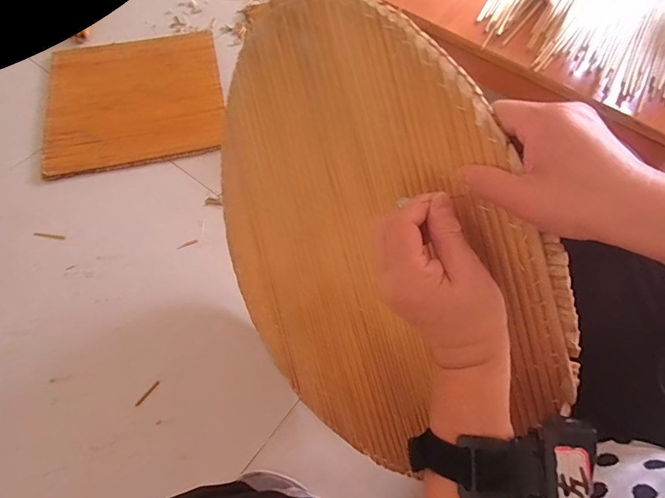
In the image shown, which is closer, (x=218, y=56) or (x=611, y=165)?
(x=611, y=165)

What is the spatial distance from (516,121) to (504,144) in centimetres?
1.5

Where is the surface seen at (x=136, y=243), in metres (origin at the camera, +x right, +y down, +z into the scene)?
(-0.406, -0.011, 0.842)

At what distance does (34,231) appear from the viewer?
0.849 metres

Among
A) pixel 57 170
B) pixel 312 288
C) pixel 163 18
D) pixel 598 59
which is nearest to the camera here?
pixel 312 288

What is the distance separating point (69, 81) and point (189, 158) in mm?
418

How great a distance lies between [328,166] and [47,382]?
2.149 ft

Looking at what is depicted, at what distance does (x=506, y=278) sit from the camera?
11.65 inches

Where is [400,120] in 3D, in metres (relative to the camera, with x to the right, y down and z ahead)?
(0.055, -0.103, 0.326)

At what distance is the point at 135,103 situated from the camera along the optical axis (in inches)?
40.47

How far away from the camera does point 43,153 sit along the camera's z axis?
92.8 cm

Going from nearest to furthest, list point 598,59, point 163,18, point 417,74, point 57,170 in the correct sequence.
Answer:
point 417,74, point 598,59, point 57,170, point 163,18

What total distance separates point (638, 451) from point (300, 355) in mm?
426

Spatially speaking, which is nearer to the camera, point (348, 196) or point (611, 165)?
point (611, 165)

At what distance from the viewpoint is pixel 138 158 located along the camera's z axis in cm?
94.3

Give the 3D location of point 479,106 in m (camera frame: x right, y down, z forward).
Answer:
(0.097, -0.094, 0.268)

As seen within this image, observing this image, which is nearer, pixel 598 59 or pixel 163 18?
pixel 598 59

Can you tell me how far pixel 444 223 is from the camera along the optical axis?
0.884 feet

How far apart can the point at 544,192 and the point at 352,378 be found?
1.222 feet

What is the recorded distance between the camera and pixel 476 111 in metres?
0.268

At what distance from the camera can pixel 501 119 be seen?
0.265 metres

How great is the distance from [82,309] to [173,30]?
2.754ft

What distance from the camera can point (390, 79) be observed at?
32.0cm
